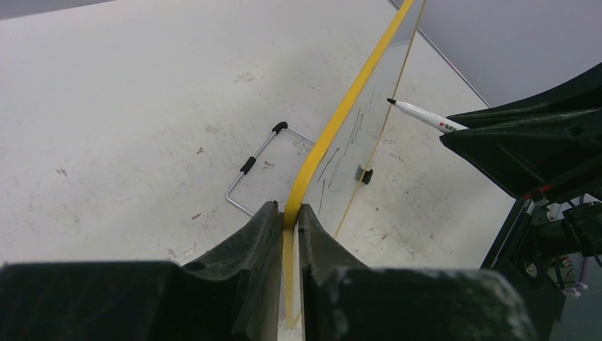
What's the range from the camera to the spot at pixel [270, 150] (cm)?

Its depth is about 46.1 cm.

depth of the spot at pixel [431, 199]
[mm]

It's roughly 544 mm from the lens.

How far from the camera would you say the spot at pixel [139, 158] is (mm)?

Close to 385 mm.

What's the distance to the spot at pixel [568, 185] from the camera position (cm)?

I'd say 22.9 cm.

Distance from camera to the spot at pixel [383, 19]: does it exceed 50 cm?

yes

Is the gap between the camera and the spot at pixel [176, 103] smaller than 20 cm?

no

